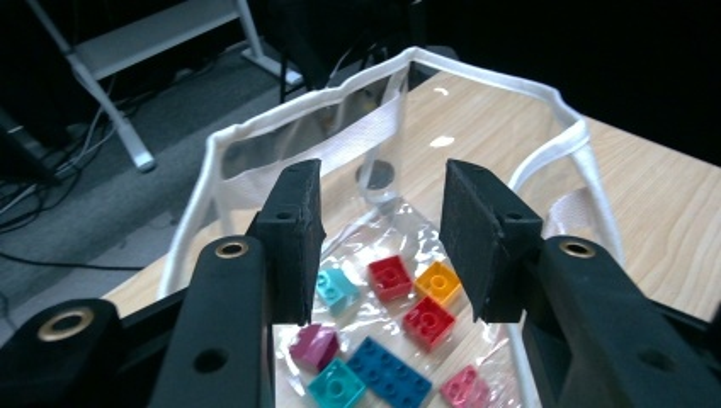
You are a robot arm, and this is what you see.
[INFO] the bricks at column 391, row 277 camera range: 33 centimeters
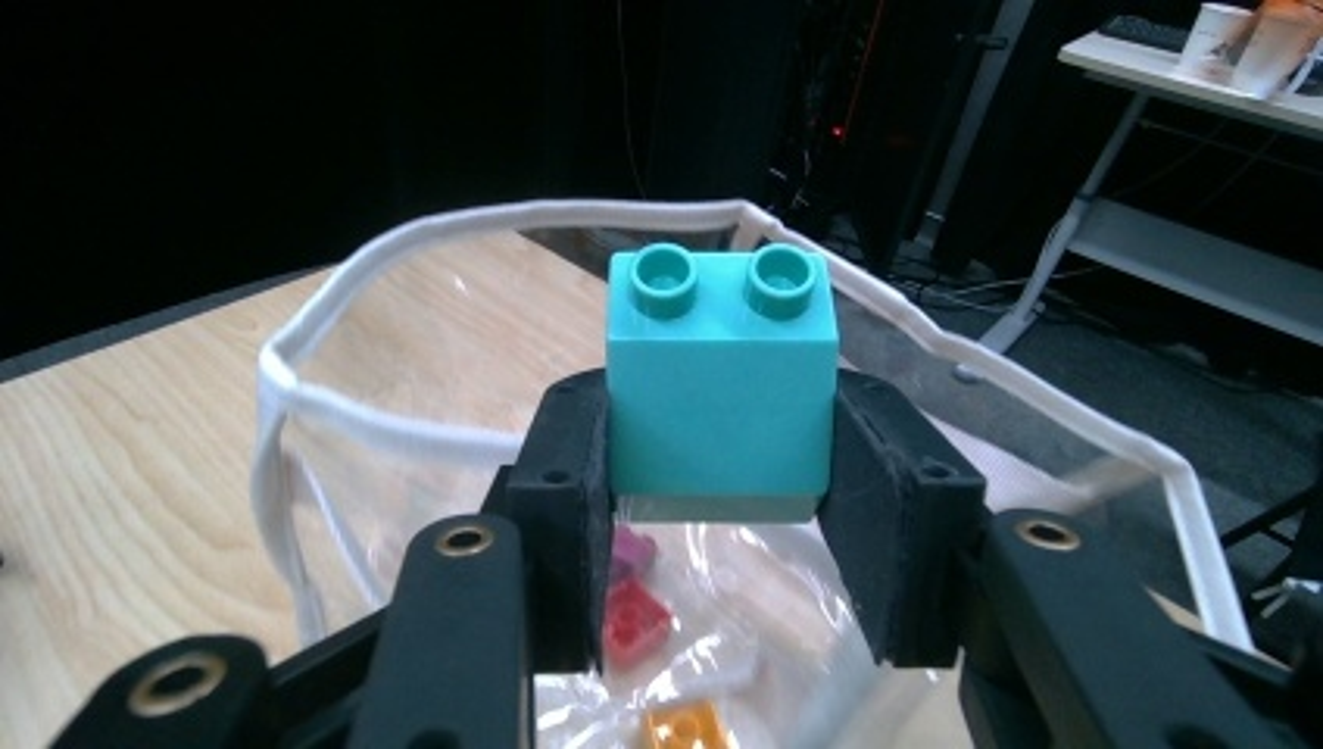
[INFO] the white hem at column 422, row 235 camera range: 24 centimeters
